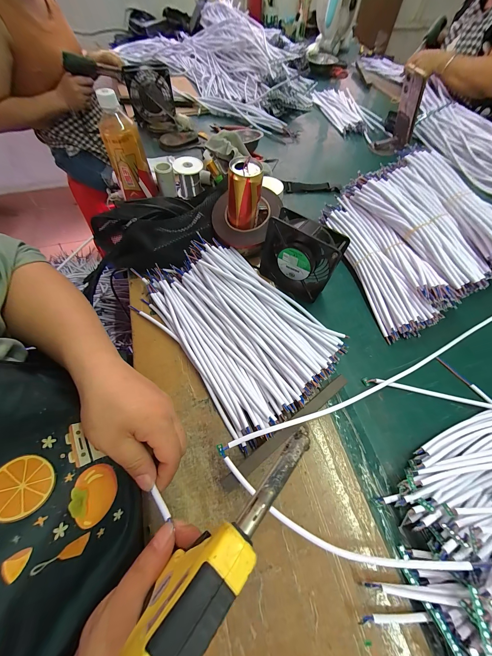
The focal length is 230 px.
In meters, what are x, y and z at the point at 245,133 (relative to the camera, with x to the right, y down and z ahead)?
(-0.002, -0.557, 0.671)

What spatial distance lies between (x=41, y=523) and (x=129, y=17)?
169.8cm

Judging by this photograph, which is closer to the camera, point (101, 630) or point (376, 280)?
point (101, 630)

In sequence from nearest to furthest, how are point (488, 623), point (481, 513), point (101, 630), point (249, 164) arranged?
point (101, 630), point (488, 623), point (481, 513), point (249, 164)

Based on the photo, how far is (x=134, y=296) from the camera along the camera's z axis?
0.421 meters

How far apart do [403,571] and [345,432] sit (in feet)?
0.474

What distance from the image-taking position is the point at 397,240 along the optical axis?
0.443 m

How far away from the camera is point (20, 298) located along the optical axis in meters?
0.261

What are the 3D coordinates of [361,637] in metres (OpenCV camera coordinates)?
(0.115, 0.306, 0.231)

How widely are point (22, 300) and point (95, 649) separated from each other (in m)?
0.309

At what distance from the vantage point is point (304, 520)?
273 millimetres

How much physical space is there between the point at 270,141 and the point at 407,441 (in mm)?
833

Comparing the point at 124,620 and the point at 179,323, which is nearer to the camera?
the point at 124,620

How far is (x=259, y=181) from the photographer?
1.229 ft

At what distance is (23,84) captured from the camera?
0.732 metres

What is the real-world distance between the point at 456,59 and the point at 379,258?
0.999 metres

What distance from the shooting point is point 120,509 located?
0.246 meters

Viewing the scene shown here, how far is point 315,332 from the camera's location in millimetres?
372

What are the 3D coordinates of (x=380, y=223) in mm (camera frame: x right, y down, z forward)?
(268, -209, 466)

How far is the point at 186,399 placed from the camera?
0.335m

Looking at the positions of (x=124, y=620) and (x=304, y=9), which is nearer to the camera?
(x=124, y=620)

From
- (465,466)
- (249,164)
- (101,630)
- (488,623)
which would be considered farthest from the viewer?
(249,164)

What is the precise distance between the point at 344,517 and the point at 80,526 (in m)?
0.277
